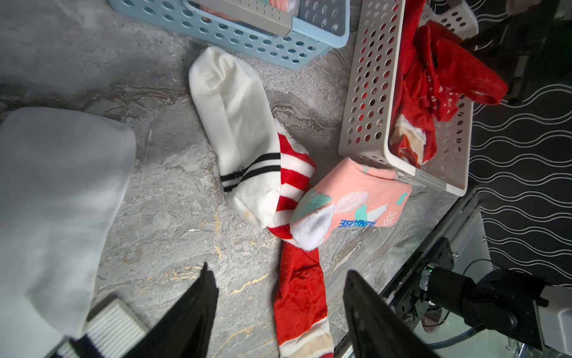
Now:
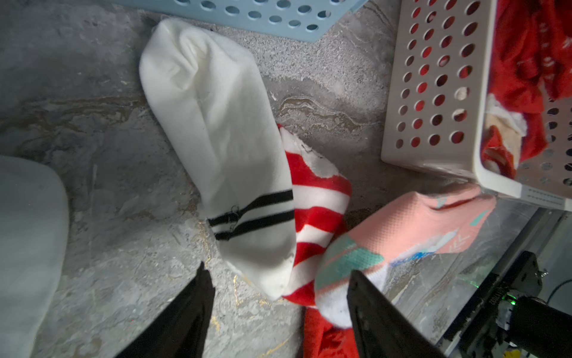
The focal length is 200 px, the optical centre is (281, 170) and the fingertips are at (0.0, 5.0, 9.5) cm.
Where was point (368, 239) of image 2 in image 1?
[323, 187]
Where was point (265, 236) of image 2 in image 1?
[262, 179]
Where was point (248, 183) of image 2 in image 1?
[252, 150]
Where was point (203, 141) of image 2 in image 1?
[224, 122]
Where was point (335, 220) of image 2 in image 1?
[305, 181]
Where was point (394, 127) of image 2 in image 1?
[346, 131]
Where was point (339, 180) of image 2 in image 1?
[308, 157]
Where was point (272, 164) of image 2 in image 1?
[269, 137]
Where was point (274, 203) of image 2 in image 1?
[268, 159]
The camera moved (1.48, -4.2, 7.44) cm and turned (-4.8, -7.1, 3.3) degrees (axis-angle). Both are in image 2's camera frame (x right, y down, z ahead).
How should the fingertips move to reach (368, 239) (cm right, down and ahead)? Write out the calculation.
Same point in image 1: (323, 187)
Lens distortion: small
Without the rotation = (323, 187) rotated by (4.8, 7.1, -3.3) degrees = (350, 167)
Disparity in y = 167 - 239 = -72 px
Pixels from centre = 167 - 170 = -3 px
Depth = (focal length * move down - pixels from centre * move ahead) / disparity = (200 * (-4.2) - (-3) * 7.44) / (-72) = (-840 - (-22.32)) / (-72) = -817.68 / (-72) = 11.4 cm
Right of the camera ≈ 5.0 cm
Down from the camera ≈ 3.7 cm
From the fingertips = (right, down, depth) - fingertips = (5.0, 3.7, 11.4) - (0.0, 5.0, 9.5) = (5.0, -1.3, 1.9) cm
Is that point where the fingertips would close? no
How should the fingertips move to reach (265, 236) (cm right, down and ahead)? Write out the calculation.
Same point in image 1: (262, 179)
Lens distortion: small
Without the rotation = (262, 179) rotated by (4.8, 7.1, -3.3) degrees = (287, 163)
Disparity in y = 163 - 236 = -73 px
Pixels from centre = 163 - 170 = -7 px
Depth = (focal length * move down - pixels from centre * move ahead) / disparity = (200 * (-4.2) - (-7) * 7.44) / (-73) = (-840 - (-52.08)) / (-73) = -787.92 / (-73) = 10.8 cm
Right of the camera ≈ -0.9 cm
Down from the camera ≈ 3.3 cm
From the fingertips = (right, down, depth) - fingertips = (-0.9, 3.3, 10.8) - (0.0, 5.0, 9.5) = (-0.9, -1.7, 1.3) cm
Is that point where the fingertips would close? no
